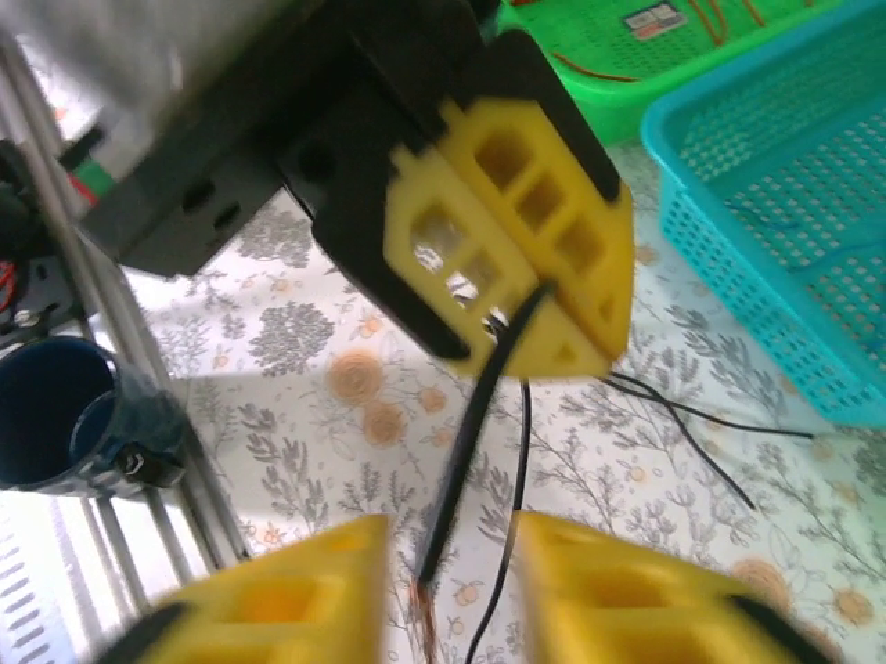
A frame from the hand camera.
what sideways move puts the gripper in line with the mug?
1: right 25.2 cm
2: left 25.2 cm
=> 2
Along the approach vector, what's the offset from the TCP to the mug?
1: 35.6 cm
2: 15.4 cm
3: 23.4 cm
=> 3
